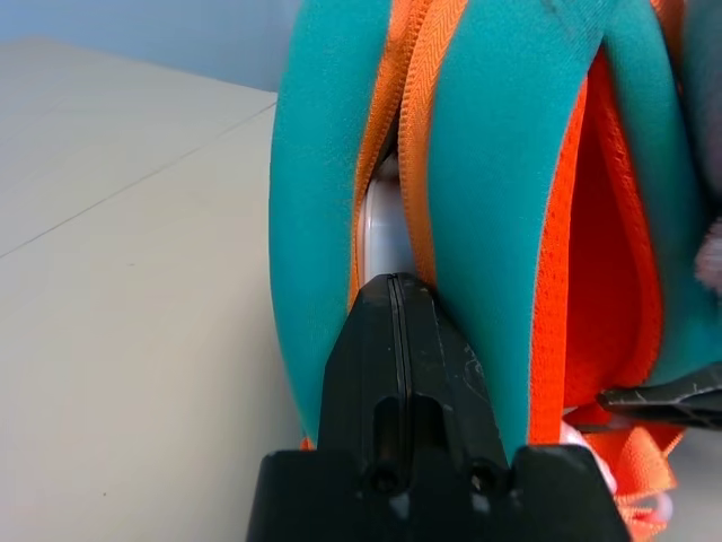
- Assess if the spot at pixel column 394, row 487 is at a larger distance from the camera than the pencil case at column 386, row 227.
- no
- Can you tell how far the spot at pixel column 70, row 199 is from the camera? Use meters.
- about 0.431 meters
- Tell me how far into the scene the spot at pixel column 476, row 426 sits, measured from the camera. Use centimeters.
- about 6.7 centimeters
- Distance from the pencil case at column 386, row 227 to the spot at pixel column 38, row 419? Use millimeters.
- about 261 millimeters
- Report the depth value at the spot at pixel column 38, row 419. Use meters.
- about 0.252 meters
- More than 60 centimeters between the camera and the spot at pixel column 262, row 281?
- no
